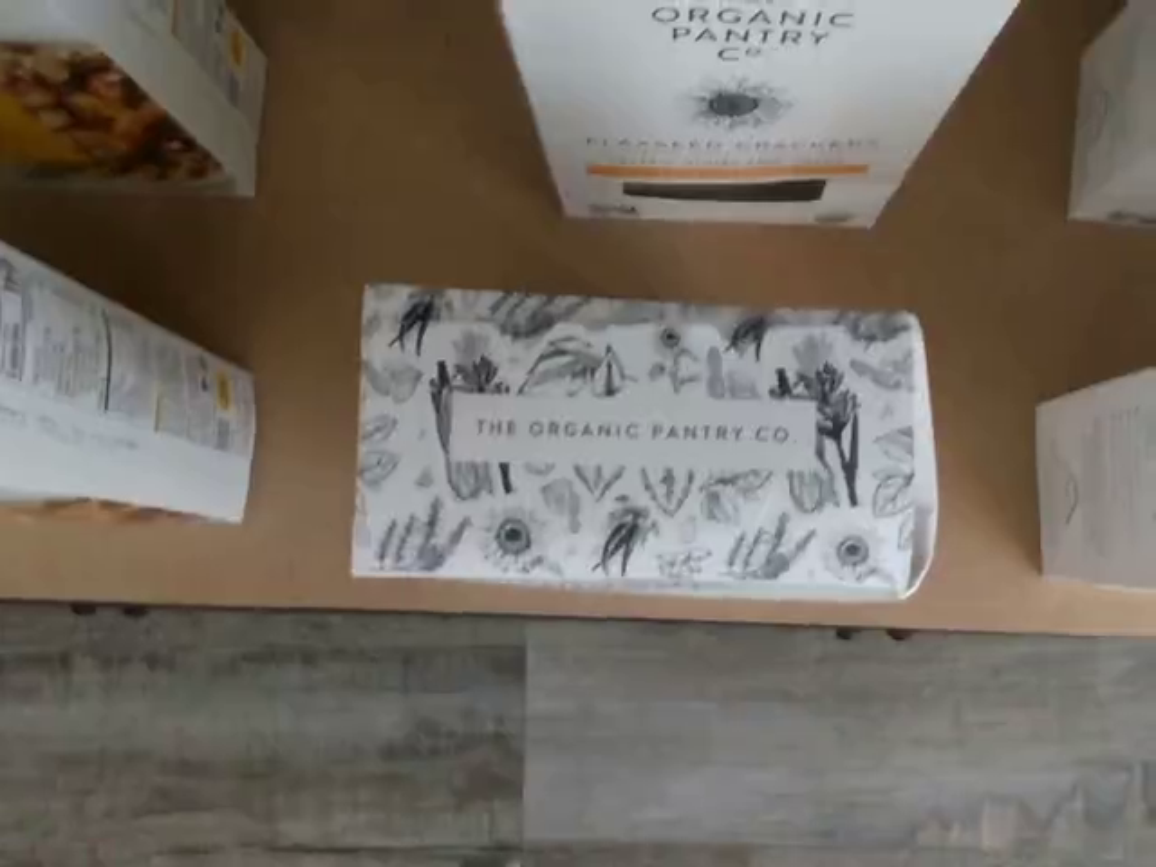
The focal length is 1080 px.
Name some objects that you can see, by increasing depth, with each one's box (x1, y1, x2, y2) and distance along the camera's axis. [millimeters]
white food box: [352, 285, 937, 601], 228 mm
white food box: [0, 244, 255, 522], 300 mm
white food box: [502, 0, 1017, 226], 312 mm
white food box: [0, 0, 267, 197], 334 mm
white food box: [1037, 368, 1156, 589], 350 mm
white food box: [1069, 0, 1156, 228], 373 mm

